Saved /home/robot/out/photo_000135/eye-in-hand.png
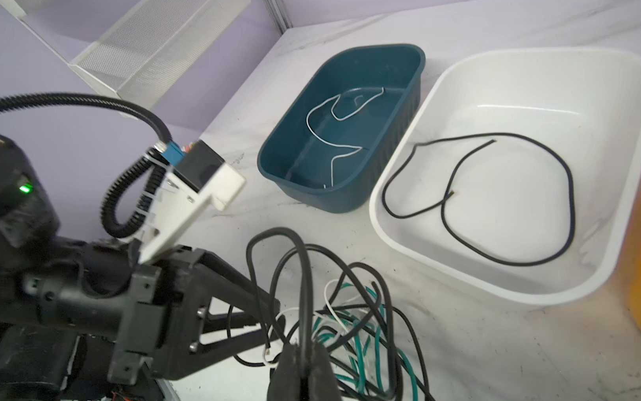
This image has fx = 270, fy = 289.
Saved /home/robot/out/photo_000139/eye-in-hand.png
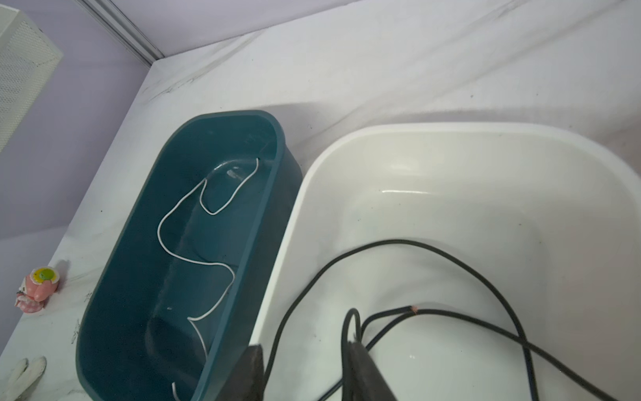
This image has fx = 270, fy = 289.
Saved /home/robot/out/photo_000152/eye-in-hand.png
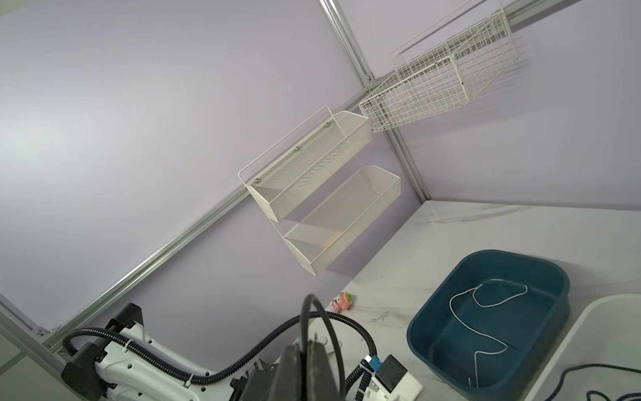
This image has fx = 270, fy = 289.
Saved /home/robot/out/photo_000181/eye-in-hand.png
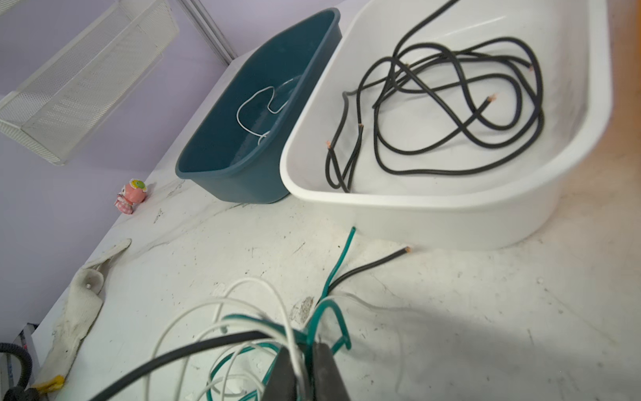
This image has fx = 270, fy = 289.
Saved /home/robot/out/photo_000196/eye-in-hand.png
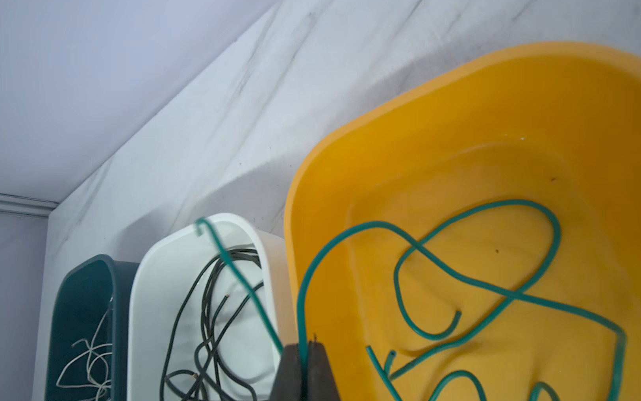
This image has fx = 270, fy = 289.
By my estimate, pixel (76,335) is thirty-two centimetres from the camera.
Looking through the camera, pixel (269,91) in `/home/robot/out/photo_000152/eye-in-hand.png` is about seventy centimetres away.
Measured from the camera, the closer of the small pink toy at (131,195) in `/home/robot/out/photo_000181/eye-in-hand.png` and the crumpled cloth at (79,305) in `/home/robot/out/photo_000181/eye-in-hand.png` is the crumpled cloth.
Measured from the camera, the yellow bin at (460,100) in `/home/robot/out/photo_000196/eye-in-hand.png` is fourteen centimetres away.
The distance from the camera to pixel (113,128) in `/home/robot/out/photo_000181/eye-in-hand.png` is fifty-four centimetres.
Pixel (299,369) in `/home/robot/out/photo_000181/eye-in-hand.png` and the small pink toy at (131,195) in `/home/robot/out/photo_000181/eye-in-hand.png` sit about fifty-one centimetres from each other.
